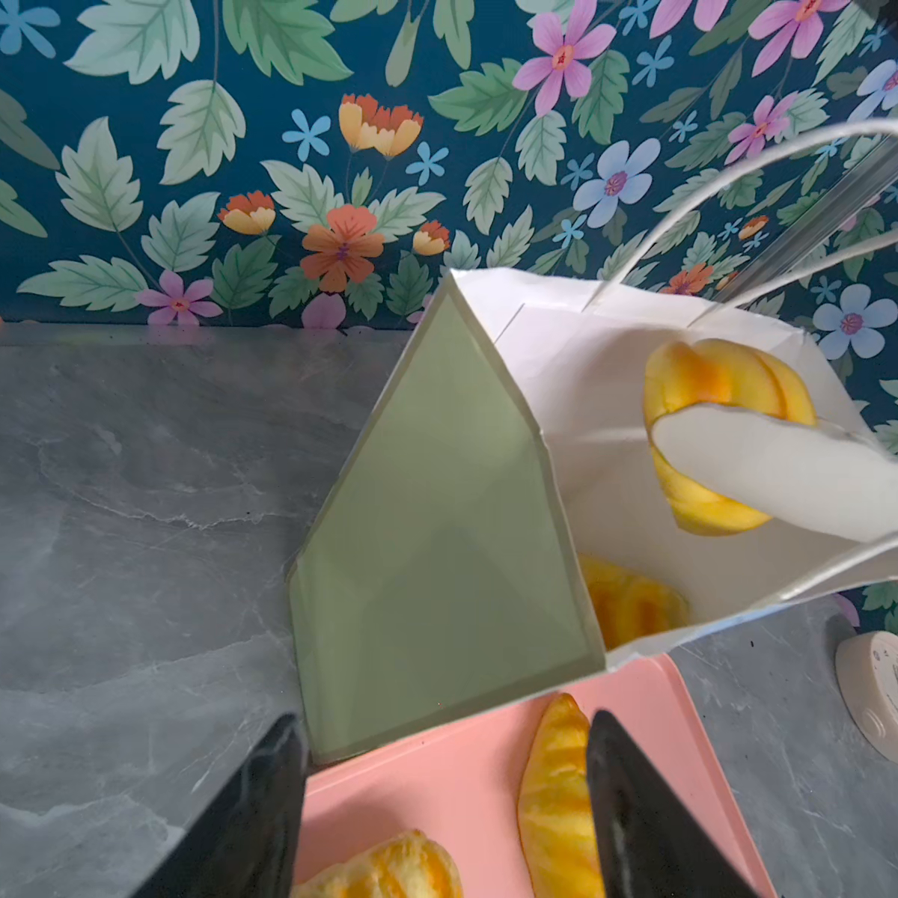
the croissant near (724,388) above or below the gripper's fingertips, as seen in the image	above
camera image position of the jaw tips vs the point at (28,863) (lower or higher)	higher
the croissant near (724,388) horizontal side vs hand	right
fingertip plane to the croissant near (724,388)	0.105m
